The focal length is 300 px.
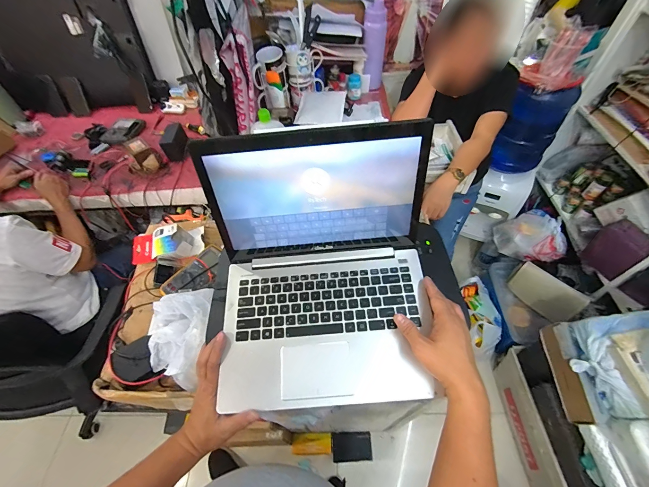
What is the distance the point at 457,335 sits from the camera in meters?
0.407

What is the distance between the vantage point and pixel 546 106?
1.095m

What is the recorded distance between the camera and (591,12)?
106.1 centimetres

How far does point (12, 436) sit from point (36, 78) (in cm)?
161.7

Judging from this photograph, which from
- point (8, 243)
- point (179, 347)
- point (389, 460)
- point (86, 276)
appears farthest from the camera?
point (389, 460)

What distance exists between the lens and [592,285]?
119.2 centimetres

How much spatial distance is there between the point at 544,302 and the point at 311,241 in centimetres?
116.3

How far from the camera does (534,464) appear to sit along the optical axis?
1.080 meters

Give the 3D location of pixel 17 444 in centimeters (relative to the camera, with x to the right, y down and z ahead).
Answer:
(-132.8, 87.1, 128.7)

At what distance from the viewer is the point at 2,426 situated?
1292 mm

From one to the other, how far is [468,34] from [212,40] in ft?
2.282

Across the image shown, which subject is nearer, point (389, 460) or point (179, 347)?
point (179, 347)

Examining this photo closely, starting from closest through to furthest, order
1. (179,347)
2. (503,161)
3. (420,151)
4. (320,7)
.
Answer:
(420,151) < (179,347) < (320,7) < (503,161)

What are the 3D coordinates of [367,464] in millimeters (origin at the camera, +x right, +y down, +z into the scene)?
(174, 910, 1223)

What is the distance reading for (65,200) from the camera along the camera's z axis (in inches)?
41.65

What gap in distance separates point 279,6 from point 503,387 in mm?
1678

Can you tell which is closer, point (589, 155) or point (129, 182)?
point (129, 182)

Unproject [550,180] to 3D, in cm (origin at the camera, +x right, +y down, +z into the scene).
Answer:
(108.6, -30.2, 142.8)

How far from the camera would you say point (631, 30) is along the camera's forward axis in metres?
0.997

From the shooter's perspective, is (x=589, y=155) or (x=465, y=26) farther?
(x=589, y=155)

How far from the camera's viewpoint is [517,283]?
127.6 cm

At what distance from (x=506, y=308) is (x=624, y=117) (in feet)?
2.737

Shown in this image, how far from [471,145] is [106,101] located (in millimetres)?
1526
